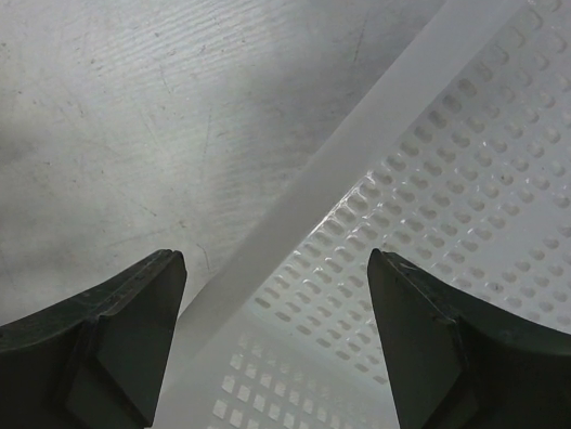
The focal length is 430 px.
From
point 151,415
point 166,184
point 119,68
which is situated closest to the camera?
point 151,415

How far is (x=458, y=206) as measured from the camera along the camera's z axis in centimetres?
20.9

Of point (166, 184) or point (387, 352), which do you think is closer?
point (387, 352)

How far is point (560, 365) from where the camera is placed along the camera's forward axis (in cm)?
4.9

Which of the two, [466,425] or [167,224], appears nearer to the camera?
[466,425]

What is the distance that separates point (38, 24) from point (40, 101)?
0.125ft

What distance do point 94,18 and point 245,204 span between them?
0.387 feet

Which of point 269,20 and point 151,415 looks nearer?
point 151,415

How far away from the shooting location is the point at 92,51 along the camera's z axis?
0.203 m

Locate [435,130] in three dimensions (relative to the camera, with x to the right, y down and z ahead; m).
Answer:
(0.069, -0.039, 0.196)

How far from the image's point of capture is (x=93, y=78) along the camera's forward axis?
0.209 meters

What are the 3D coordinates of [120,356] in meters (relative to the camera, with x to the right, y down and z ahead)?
(-0.037, 0.032, 0.095)

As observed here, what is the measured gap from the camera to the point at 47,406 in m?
0.066

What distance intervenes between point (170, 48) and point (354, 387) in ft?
0.698

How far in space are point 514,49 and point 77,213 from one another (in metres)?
0.239

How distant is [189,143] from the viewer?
0.222 meters

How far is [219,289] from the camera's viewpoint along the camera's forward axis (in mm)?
146

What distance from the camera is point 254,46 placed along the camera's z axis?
0.198 meters

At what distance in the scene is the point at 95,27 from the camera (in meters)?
0.198

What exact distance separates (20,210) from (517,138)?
0.270 m

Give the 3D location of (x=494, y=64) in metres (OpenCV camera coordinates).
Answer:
(0.091, -0.065, 0.184)

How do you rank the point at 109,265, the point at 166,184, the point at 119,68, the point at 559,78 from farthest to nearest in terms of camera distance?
the point at 109,265
the point at 166,184
the point at 119,68
the point at 559,78

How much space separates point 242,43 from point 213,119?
40mm
